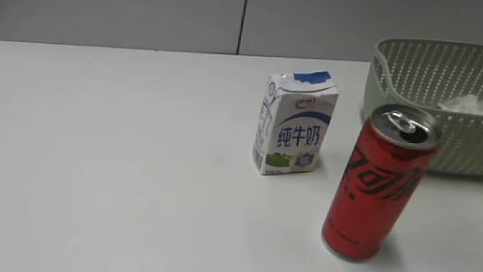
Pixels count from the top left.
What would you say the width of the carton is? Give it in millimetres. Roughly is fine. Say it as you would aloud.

Seventy millimetres.

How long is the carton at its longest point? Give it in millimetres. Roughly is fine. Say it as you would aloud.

One hundred nine millimetres.

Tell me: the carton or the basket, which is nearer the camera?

The carton.

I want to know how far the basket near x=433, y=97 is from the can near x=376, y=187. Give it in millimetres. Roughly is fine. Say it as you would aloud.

Three hundred forty-two millimetres.

